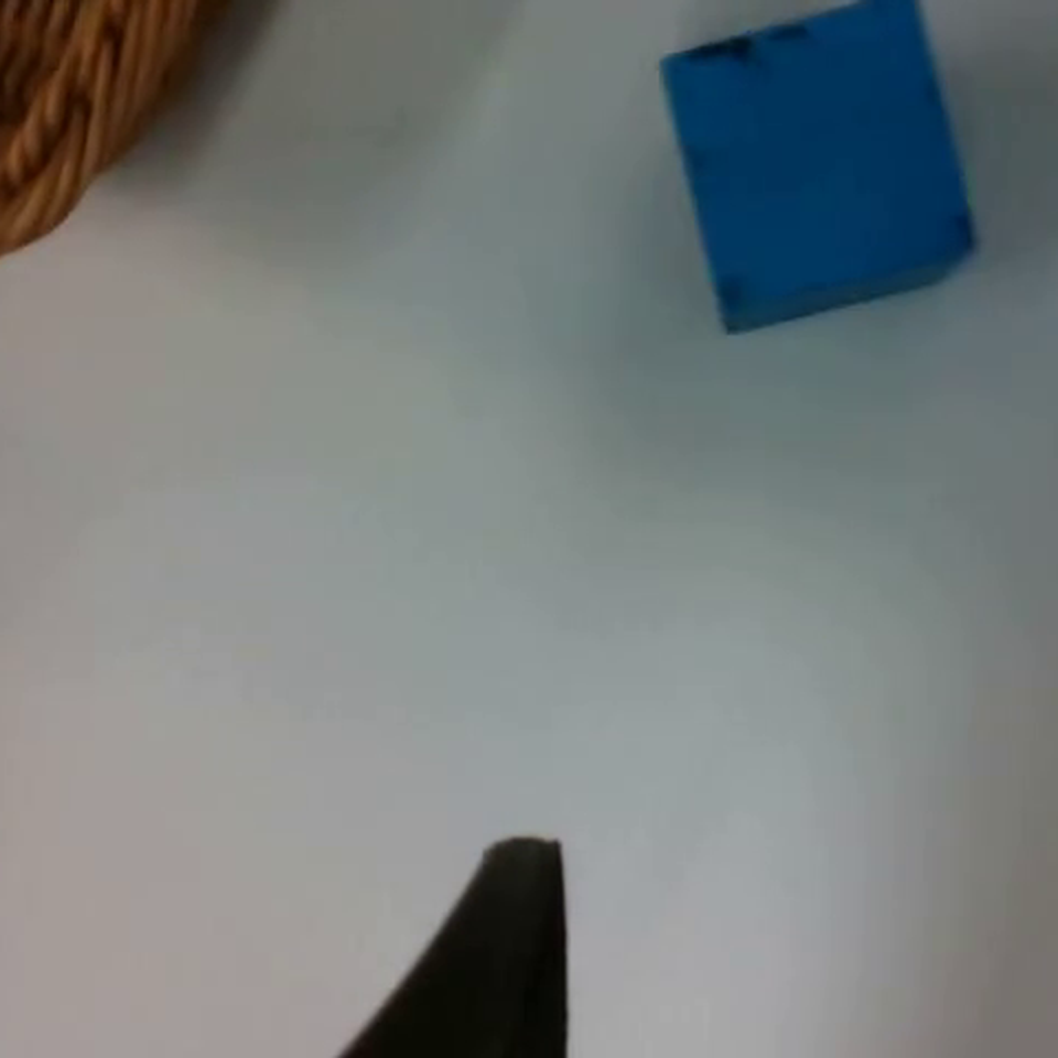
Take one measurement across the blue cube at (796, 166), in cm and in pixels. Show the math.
Physical size ≈ 4.9 cm
Edges: (693, 193), (951, 127)
Size in the image = √((951 − 693)² + (193 − 127)²) = 266 px
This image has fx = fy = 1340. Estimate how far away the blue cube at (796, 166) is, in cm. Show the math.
Depth = focal length × physical size ÷ size in the image = 1340 × 4.9 ÷ 266 = 24.7 cm
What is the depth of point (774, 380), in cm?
30.2
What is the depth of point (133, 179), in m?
0.315
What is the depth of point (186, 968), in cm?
32.6
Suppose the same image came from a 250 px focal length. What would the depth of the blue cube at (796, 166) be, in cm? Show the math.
Depth = focal length × physical size ÷ size in the image = 250 × 4.9 ÷ 266 = 4.6 cm
